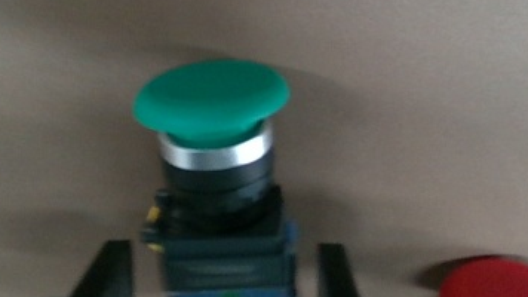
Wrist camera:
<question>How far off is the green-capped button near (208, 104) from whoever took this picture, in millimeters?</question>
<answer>That's 142mm.</answer>
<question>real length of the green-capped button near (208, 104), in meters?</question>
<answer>Best guess, 0.038m.</answer>
